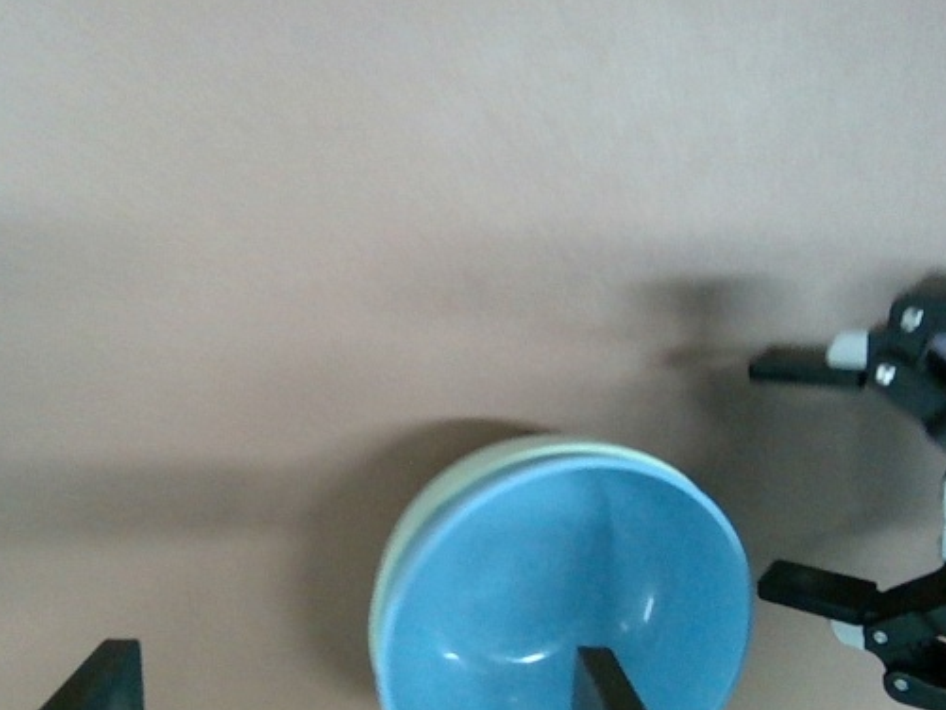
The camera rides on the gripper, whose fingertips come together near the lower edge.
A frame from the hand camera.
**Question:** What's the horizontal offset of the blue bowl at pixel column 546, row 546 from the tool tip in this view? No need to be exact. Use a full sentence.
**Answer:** The sideways correction needed to align the end effector with the blue bowl at pixel column 546, row 546 is 67 mm to the right.

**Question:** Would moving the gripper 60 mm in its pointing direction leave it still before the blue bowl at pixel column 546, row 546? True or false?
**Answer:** True

